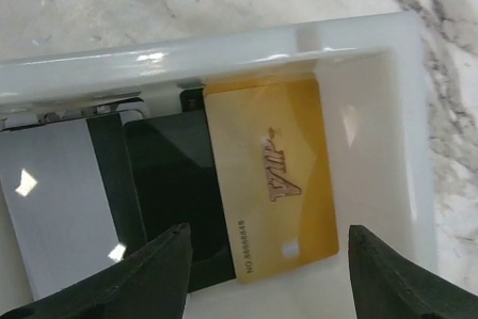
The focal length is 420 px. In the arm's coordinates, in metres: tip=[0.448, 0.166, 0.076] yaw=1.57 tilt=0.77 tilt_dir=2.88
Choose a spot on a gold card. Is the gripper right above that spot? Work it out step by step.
Gold card: pixel (266, 124)
Spot straight below the gripper: (251, 213)
Error right in the picture ≈ 0.007 m
Error up in the picture ≈ 0.039 m
Picture right, in the arm's axes = (cos(yaw), sin(yaw)) = (cos(1.57), sin(1.57)) = (0.001, 1.000)
Picture up, in the arm's axes = (-sin(yaw), cos(yaw)) = (-1.000, 0.001)
Move = error right · picture right + error up · picture up = 0.007 · (0.001, 1.000) + 0.039 · (-1.000, 0.001) = (-0.039, 0.007) m
Goal = tip + move = (0.448, 0.166) + (-0.039, 0.007) = (0.409, 0.173) m
Distance to move = √((-0.039)² + 0.007²) = 0.040 m
Lined up (within 0.02 m)? 0.040 ≥ 0.02, so no
